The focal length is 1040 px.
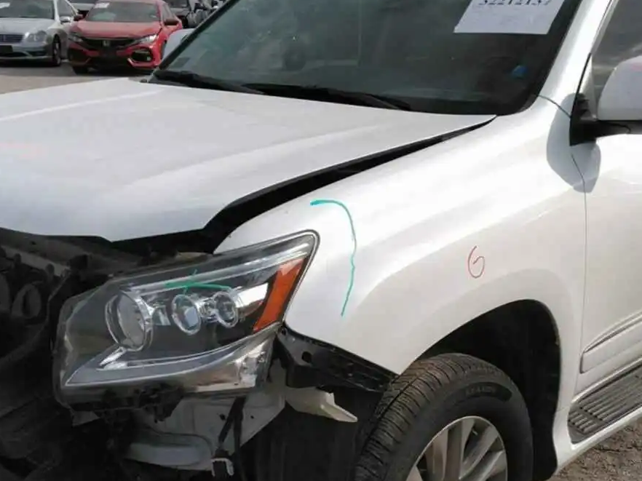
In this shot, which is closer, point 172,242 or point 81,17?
point 172,242

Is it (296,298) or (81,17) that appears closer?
(296,298)

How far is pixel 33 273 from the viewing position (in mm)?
2878

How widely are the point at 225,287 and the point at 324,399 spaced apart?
36 centimetres

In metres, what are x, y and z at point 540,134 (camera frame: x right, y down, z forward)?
(0.64, -0.31, 3.03)

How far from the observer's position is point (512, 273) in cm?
284

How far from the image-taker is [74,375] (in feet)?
7.65

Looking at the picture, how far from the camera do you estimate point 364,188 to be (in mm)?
2555

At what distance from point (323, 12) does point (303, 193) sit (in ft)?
5.24

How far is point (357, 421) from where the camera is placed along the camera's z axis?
2.46 m

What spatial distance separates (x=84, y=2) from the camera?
1167 inches

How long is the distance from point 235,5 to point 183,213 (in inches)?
91.1

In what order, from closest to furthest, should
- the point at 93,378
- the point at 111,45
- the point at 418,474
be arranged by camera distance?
1. the point at 93,378
2. the point at 418,474
3. the point at 111,45

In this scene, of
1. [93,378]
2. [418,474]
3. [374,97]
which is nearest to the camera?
[93,378]

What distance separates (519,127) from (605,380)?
103 centimetres

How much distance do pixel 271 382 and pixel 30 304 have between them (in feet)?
2.64

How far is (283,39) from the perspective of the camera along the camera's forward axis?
13.0 feet

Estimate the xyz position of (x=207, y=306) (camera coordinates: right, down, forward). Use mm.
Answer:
(-247, 146, 2298)

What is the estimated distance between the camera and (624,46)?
3459mm

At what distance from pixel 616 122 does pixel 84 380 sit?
5.58 feet

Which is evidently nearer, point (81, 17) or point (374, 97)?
point (374, 97)

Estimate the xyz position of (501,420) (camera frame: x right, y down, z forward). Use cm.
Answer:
(51, 51, 289)

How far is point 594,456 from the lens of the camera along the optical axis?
4133 millimetres
